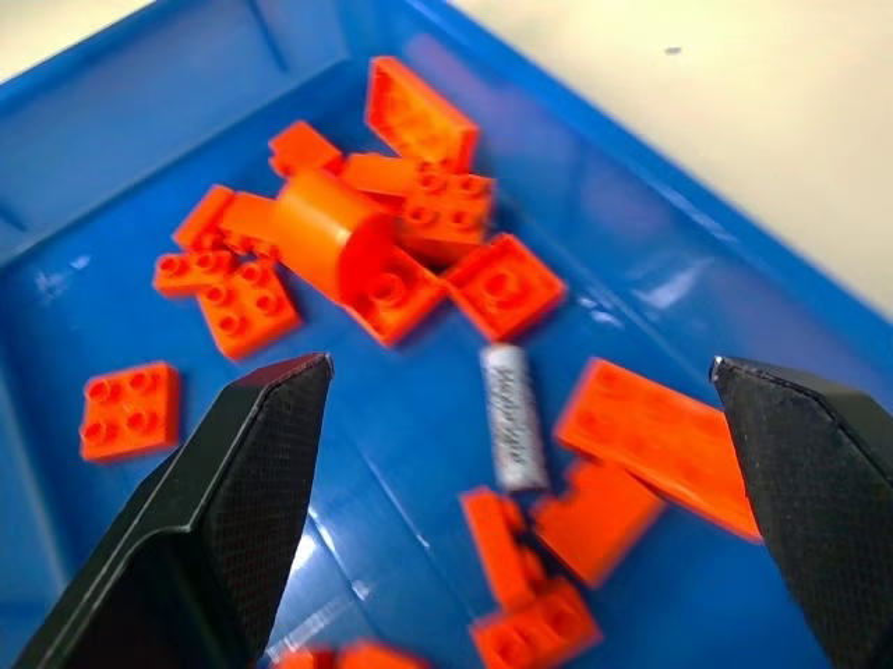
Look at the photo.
Jaw opening for the battery seen at 519,456?
~1.6cm
The battery seen at 519,456 — how long is it?
~4.7cm
please estimate depth for the battery seen at 519,456
~16.6cm
